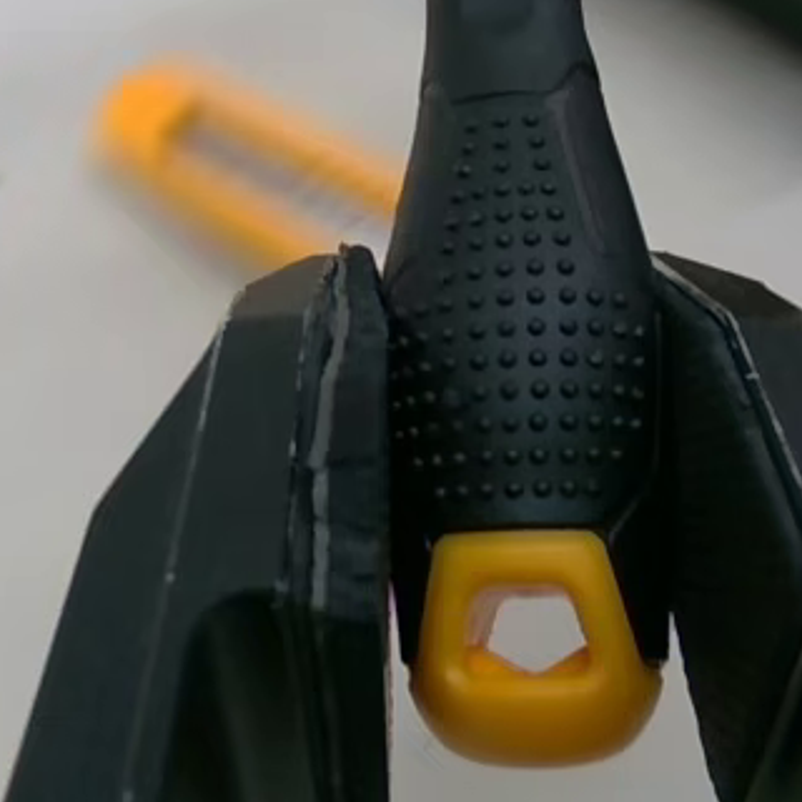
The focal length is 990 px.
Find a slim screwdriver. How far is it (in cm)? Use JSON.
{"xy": [525, 349], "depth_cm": 7.6}
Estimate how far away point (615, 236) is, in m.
0.080
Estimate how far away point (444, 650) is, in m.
0.071
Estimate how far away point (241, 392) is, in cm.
6.5
